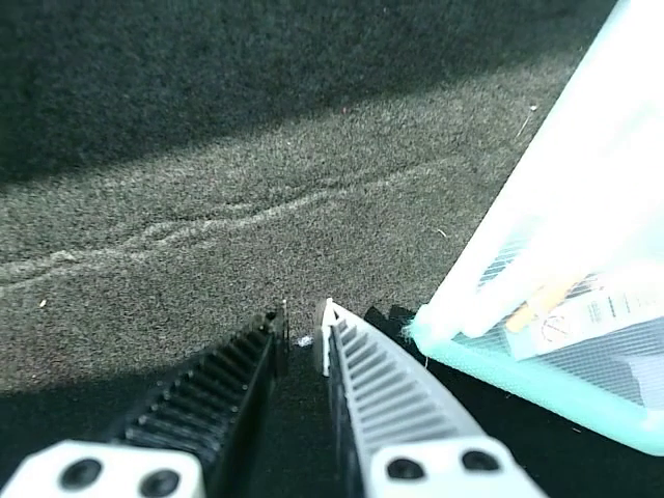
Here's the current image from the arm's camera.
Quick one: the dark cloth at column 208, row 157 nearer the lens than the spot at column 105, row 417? yes
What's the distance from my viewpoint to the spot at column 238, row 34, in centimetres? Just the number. 14.6
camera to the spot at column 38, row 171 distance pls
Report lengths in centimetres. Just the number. 16.2
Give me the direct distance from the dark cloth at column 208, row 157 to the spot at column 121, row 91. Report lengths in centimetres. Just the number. 3.3
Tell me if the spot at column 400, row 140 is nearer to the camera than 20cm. yes
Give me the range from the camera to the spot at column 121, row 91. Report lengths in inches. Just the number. 6.0
